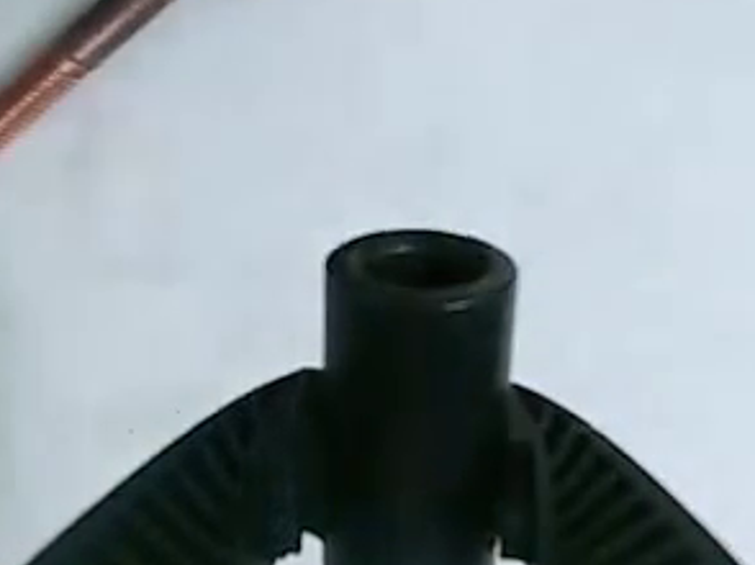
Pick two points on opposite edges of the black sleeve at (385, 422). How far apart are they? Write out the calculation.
Physical size ≈ 2.4 cm
Edge pixels: (309, 422), (522, 422)
Size in the image = 522 − 309 = 213 px
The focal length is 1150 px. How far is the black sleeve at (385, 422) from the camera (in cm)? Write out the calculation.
Distance = focal length × physical size / size in the image = 1150 × 2.4 / 213 = 13.0 cm
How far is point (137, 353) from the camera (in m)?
0.233
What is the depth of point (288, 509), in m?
0.119
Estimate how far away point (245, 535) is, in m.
0.105
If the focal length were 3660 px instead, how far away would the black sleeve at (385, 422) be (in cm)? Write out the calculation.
Distance = focal length × physical size / size in the image = 3660 × 2.4 / 213 = 41.2 cm
